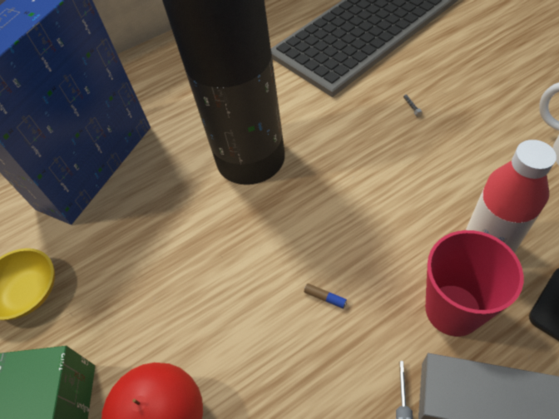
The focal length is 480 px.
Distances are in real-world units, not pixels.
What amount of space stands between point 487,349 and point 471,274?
0.234 feet

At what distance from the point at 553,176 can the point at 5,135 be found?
1.912ft

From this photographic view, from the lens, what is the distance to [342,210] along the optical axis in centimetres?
55.2

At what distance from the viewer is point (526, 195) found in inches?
15.59

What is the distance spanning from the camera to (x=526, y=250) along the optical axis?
0.50 m

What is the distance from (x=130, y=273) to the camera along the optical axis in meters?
0.53

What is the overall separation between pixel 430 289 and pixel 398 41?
418mm

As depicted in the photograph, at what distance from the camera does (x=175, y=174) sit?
0.61m

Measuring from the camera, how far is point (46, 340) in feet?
1.64

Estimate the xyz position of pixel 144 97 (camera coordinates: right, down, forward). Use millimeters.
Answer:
(-191, -159, 691)

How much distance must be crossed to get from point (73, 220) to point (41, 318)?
120mm

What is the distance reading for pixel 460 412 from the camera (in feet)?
1.28

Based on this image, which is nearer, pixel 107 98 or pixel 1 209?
pixel 107 98

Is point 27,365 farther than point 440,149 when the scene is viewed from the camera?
No

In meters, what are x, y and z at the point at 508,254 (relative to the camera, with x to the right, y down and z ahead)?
(0.197, 0.039, 0.408)

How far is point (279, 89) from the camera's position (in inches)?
26.54

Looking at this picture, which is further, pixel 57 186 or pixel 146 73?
pixel 146 73
